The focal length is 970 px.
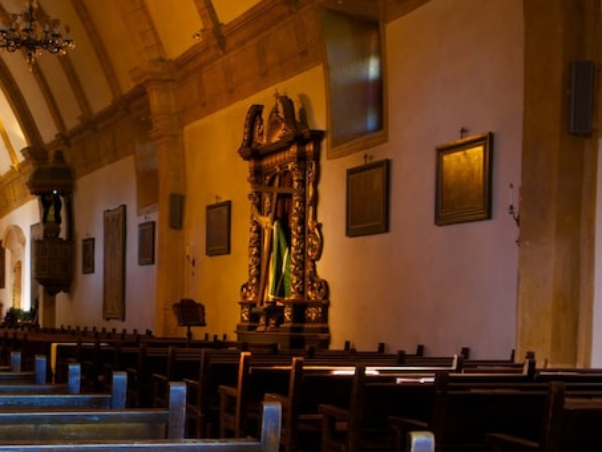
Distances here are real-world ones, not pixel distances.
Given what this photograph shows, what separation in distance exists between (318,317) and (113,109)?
839 cm

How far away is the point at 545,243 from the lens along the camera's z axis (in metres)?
7.91

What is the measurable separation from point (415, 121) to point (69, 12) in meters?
10.8

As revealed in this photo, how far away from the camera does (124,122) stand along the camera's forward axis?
18.2 meters

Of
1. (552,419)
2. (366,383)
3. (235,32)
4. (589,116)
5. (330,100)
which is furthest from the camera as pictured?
(235,32)

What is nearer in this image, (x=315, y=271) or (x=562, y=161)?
(x=562, y=161)

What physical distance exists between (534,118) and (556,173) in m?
0.51

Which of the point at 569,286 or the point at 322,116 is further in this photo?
the point at 322,116

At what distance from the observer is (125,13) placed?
16.0 meters

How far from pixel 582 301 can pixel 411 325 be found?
93.9 inches

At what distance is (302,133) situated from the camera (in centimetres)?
1172

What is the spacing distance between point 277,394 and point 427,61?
501cm

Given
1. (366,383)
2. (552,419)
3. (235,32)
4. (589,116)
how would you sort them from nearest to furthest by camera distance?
(552,419) < (366,383) < (589,116) < (235,32)

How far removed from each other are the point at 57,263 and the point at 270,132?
11.2m

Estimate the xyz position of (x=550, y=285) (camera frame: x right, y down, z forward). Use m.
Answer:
(1.89, 0.46, 7.84)

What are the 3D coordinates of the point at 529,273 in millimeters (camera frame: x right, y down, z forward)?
(1785, 384, 8064)

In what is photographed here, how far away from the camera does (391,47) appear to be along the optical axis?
1070 cm

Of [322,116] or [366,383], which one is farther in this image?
[322,116]

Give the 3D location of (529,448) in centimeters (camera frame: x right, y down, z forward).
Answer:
(86, 85, 384)

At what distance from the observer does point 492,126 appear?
8957 millimetres

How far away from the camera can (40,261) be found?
22151 mm

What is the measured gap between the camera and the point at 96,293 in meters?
20.3

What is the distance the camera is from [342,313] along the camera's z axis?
1124cm
